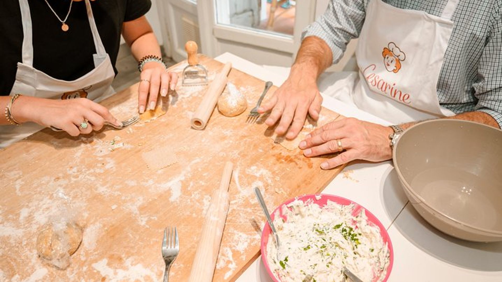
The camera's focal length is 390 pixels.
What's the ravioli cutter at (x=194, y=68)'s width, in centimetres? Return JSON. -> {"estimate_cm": 5.7}
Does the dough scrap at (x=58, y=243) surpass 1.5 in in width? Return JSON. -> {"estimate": true}
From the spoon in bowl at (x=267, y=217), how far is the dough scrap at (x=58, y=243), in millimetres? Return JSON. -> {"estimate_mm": 337}
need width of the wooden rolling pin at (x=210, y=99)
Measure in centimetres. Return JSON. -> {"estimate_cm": 3.3}
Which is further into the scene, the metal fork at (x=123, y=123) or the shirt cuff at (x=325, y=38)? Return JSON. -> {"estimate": "shirt cuff"}
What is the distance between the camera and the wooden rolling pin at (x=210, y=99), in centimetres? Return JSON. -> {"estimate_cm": 91.4}
